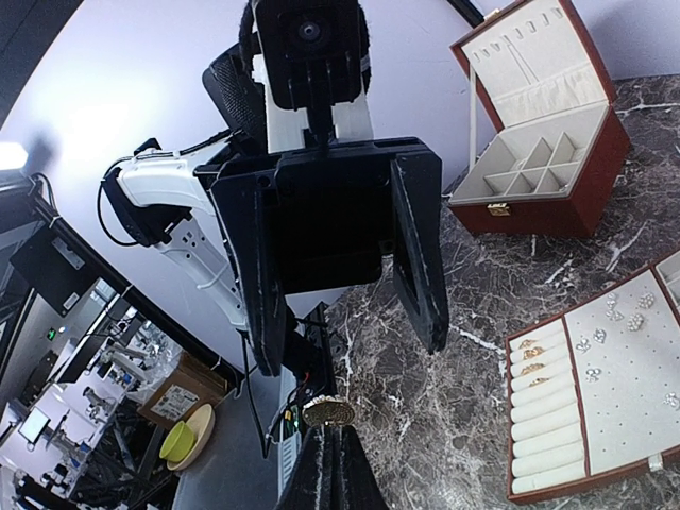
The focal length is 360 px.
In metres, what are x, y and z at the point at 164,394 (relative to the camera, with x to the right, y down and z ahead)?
(-0.421, 0.352, 0.814)

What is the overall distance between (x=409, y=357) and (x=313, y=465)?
15.61 inches

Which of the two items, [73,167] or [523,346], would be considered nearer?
[523,346]

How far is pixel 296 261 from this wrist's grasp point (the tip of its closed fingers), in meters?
0.10

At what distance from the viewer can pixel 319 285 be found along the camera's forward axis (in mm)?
181

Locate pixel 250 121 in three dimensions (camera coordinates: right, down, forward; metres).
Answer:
(-0.055, -0.092, 0.234)

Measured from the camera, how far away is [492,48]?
45.9 cm

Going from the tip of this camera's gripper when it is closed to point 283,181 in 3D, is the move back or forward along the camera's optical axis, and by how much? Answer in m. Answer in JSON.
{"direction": "forward", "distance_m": 0.058}

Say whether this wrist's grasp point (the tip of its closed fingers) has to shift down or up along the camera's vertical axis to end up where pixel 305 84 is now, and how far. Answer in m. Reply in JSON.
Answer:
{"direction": "up", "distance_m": 0.115}

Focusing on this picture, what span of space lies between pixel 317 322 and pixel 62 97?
785mm

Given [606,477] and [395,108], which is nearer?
[606,477]

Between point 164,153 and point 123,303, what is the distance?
0.71 metres

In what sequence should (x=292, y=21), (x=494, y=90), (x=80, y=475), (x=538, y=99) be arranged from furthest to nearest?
(x=80, y=475) → (x=494, y=90) → (x=538, y=99) → (x=292, y=21)

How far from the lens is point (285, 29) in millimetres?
106

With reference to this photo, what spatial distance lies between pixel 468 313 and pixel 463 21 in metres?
0.69

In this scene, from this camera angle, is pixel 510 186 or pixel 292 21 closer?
pixel 292 21

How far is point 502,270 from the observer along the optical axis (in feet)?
1.36

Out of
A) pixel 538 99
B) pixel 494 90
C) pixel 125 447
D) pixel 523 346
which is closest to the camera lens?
pixel 523 346

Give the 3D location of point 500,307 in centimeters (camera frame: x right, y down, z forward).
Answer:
(19.1, 5.8, 37.4)

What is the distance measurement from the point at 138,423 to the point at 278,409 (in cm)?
373.5

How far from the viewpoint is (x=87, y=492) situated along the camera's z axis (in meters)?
2.24

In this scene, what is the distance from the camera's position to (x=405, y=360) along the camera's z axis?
447mm

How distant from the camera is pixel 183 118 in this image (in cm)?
69.0

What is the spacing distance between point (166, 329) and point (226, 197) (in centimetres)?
76.4

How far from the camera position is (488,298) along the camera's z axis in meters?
0.40

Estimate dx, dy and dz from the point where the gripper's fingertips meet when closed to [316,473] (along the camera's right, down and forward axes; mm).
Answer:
(-3, -5, -25)

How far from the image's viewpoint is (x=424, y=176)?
0.14 meters
